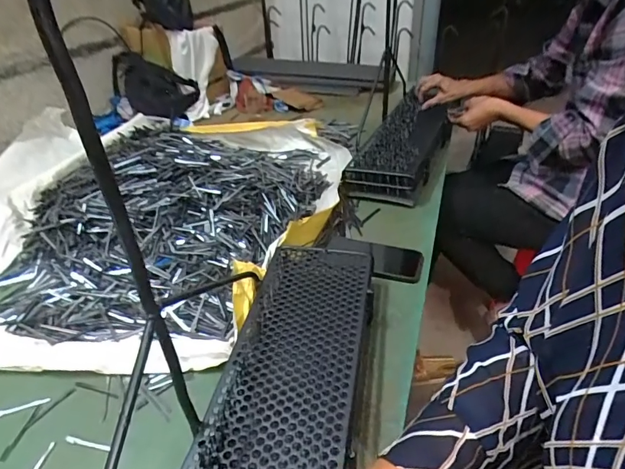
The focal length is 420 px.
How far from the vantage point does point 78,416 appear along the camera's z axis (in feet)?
1.66

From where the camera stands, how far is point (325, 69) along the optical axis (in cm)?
159.4

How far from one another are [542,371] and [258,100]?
4.365 feet

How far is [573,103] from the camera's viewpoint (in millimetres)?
840

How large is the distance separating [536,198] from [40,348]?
94.5cm

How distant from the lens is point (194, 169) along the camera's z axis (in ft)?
2.81

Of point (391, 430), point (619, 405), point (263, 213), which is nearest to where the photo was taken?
point (619, 405)

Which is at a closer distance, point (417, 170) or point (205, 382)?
point (205, 382)

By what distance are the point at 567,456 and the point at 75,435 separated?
1.603ft

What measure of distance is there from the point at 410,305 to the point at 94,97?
1305 millimetres

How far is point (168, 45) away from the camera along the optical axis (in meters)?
1.37

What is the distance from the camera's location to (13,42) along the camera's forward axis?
3.529 ft

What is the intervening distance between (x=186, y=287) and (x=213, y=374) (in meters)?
0.17

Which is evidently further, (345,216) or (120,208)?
(345,216)

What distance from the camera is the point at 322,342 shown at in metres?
0.49

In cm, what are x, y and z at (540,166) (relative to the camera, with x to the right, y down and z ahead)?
(49.3, -14.6, 91.6)

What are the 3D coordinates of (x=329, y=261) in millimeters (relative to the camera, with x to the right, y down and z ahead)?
(25, 40, 616)

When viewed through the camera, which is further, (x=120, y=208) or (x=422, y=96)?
(x=422, y=96)

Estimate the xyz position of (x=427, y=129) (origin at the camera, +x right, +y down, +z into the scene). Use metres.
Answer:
(0.278, -0.253, 1.024)

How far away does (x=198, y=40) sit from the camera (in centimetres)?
134.2

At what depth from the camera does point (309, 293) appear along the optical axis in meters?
0.57

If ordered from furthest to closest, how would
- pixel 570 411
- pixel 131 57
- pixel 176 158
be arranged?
1. pixel 131 57
2. pixel 176 158
3. pixel 570 411

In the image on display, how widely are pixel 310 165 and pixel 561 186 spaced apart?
55.1 cm
